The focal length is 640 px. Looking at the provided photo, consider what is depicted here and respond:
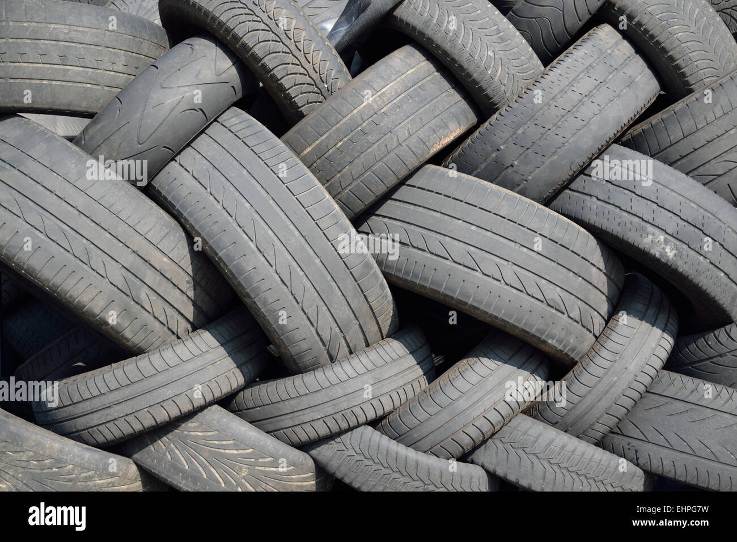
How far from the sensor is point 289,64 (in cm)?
132

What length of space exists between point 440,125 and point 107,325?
2.57 ft

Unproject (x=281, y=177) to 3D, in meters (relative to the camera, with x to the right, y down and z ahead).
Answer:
(-0.17, -0.19, 1.28)

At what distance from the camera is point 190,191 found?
4.19 feet

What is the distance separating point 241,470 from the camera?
4.17 ft

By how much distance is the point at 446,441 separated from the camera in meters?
1.30

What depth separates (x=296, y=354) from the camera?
1277 millimetres

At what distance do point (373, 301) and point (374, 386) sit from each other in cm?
17

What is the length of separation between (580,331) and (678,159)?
18.1 inches

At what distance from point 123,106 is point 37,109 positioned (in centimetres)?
18

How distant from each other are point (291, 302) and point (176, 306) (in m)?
0.24

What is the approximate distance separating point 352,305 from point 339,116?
0.39 metres

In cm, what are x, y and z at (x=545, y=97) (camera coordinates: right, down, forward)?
(37, -37, 134)

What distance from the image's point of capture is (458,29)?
1347 mm

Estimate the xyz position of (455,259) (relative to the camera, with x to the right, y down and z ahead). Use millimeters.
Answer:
(177, -24, 1290)

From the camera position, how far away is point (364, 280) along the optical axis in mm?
1297

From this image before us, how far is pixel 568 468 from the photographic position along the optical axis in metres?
1.32

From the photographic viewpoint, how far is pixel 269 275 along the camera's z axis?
124cm
